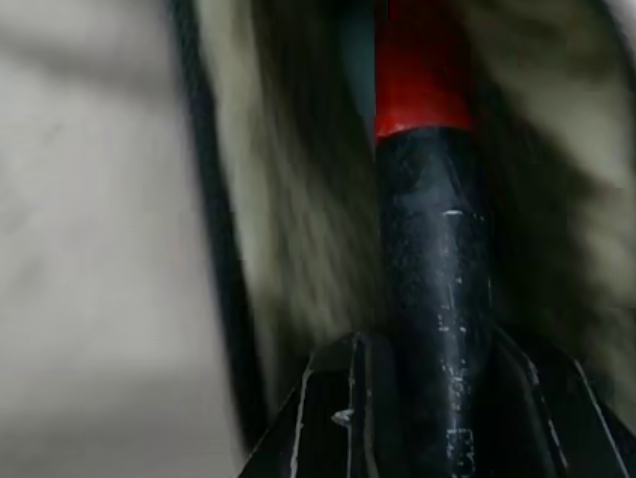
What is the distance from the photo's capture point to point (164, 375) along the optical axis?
131mm

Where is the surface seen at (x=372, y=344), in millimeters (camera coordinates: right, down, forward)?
(8, 16, 87)

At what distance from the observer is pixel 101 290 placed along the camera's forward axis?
0.421 ft

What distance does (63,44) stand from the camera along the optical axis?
0.126m

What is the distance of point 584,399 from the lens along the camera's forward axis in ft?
0.224

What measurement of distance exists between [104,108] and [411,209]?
72mm

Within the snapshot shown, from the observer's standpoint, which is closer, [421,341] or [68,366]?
[421,341]

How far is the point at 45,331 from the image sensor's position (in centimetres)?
12.4

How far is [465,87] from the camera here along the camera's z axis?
9.7cm

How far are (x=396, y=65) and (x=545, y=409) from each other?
6.0cm

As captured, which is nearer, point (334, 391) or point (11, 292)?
point (334, 391)

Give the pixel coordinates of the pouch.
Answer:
(570, 226)

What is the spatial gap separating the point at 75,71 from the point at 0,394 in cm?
6.6

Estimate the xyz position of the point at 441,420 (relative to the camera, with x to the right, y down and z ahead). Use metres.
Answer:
(0.017, 0.025, 0.079)

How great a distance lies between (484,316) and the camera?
8.6 centimetres

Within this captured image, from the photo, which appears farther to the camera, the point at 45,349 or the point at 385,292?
the point at 45,349

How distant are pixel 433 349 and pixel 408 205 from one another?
23 mm

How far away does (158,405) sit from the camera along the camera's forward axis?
0.428 feet
